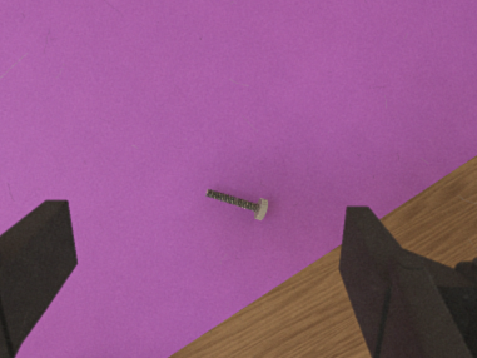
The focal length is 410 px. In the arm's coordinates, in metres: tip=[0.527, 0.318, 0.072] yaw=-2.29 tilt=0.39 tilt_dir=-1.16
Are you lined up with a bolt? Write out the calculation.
Bolt: at (241, 203)
Where the gripper would land: (189, 200)
Error right in the picture ≈ 0.028 m
Error up in the picture ≈ -0.001 m
Picture right, in the arm's axes = (cos(yaw), sin(yaw)) = (cos(-2.29), sin(-2.29)) = (-0.659, -0.752)
Picture up, in the arm's axes = (-sin(yaw), cos(yaw)) = (0.752, -0.659)
Move = error right * picture right + error up * picture up = 0.028 * (-0.659, -0.752) + (-0.001) * (0.752, -0.659) = (-0.019, -0.020) m
Target = tip + move = (0.527, 0.318) + (-0.019, -0.020) = (0.508, 0.298) m
Distance to move = sqrt((-0.019)^2 + (-0.020)^2) = 0.028 m
Lined up (within 0.02 m)? 0.028 >= 0.02, so no
